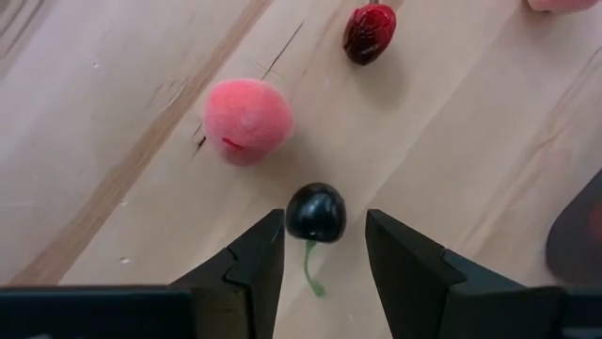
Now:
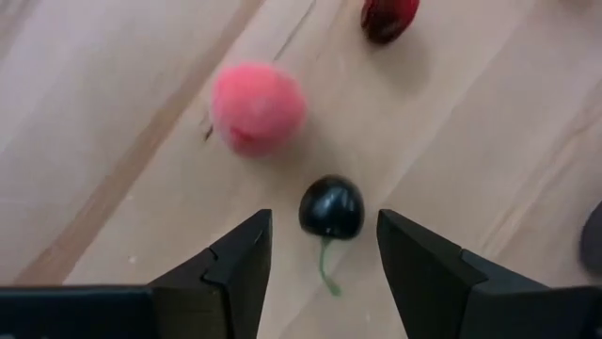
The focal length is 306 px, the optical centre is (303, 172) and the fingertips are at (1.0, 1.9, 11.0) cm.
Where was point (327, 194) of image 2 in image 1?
[312, 200]
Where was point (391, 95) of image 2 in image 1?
[371, 110]
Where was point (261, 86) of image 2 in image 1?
[251, 101]
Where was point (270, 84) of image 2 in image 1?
[259, 99]
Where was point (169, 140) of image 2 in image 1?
[164, 149]
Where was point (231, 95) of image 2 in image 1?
[224, 109]
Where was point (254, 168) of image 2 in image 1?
[243, 175]
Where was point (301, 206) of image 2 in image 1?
[287, 211]
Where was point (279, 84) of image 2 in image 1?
[268, 99]
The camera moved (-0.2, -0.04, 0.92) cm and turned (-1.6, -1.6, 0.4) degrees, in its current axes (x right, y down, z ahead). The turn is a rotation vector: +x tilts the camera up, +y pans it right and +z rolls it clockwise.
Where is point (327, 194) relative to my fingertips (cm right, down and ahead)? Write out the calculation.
Match in image 1: (312, 200)
Lens distortion: small
With the camera's turn undone = (312, 200) rotated by (1.6, 1.6, -0.4) degrees = (321, 191)
Disparity in x = 321 - 327 = -6 px, too small to triangulate
Depth ≈ 11.2 cm
Right of the camera = (x - centre x) · depth / focal length = (327 - 303) · 11.2 / 306 = 0.9 cm
Down from the camera = (y - centre y) · depth / focal length = (194 - 172) · 11.2 / 306 = 0.8 cm
Offset = (right, down, depth) - fingertips = (0.9, 0.8, 11.2) - (1.0, 1.9, 11.0) = (-0.1, -1.1, 0.2) cm
Between the fingers? maybe
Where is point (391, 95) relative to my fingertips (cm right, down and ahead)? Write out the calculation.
Match in image 1: (371, 110)
Lens distortion: small
With the camera's turn undone = (371, 110) rotated by (1.6, 1.6, -0.4) degrees = (380, 100)
Disparity in x = 380 - 391 = -11 px
Pixels from centre = 380 - 303 = 77 px
Depth = (focal length · move right - pixels from centre · move ahead) / disparity = (306 · (-0.2) - 77 · 0.92) / (-11) = (-61.2 - 70.84) / (-11) = -132.04 / (-11) = 12.0 cm
Right of the camera = (x - centre x) · depth / focal length = (391 - 303) · 12.0 / 306 = 3.5 cm
Down from the camera = (y - centre y) · depth / focal length = (95 - 172) · 12.0 / 306 = -3.0 cm
Offset = (right, down, depth) - fingertips = (3.5, -3.0, 12.0) - (1.0, 1.9, 11.0) = (2.5, -4.9, 1.0) cm
Between the fingers? no
